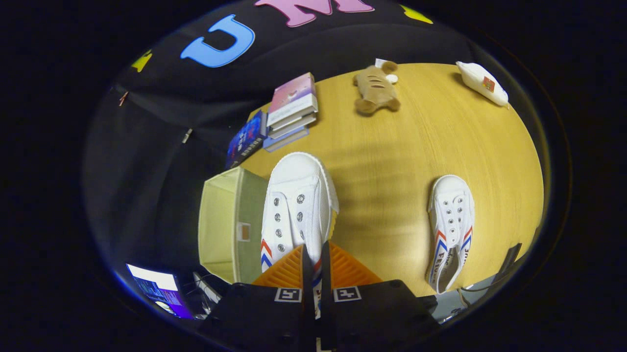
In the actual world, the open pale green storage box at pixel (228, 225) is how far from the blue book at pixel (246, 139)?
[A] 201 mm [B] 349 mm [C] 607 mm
B
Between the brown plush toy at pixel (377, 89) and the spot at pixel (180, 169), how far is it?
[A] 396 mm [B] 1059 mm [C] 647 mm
B
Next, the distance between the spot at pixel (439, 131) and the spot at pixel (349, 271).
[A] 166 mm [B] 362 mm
B
